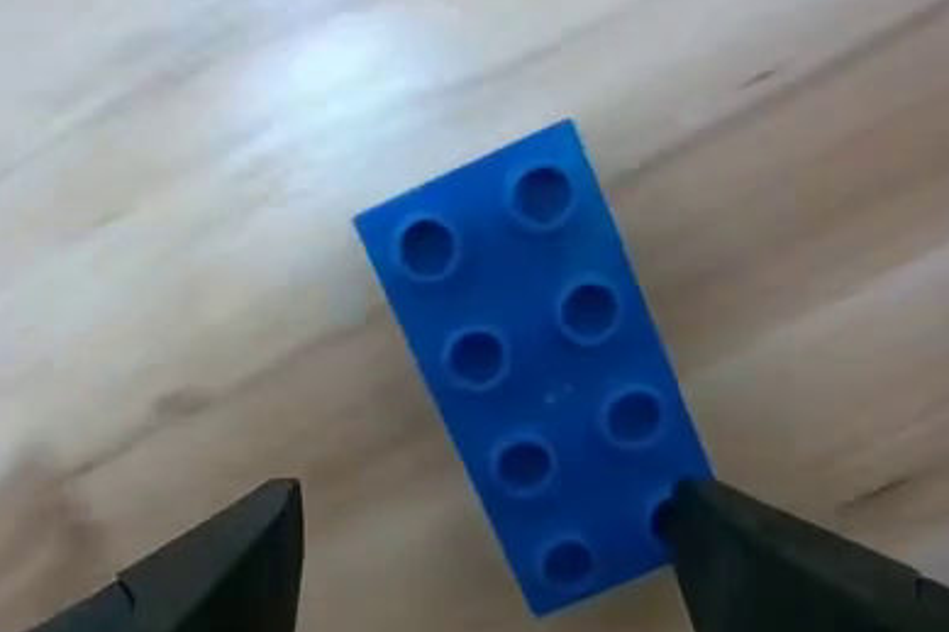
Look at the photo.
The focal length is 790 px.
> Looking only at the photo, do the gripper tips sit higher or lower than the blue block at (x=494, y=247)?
lower
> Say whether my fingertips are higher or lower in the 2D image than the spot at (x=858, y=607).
higher
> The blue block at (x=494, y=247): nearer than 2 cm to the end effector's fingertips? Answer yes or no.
no
